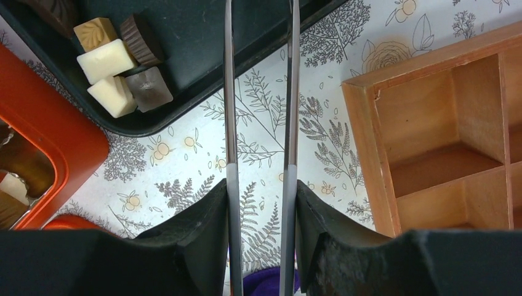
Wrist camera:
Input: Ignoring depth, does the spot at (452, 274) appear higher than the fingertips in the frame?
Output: no
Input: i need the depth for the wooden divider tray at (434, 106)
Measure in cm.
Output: 22.0 centimetres
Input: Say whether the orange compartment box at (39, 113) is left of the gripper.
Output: yes
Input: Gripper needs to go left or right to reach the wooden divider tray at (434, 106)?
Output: right
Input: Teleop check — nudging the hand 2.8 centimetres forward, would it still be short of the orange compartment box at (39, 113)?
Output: yes
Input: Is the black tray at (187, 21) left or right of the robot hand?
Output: left
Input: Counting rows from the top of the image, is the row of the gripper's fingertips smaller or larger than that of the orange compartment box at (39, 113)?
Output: larger
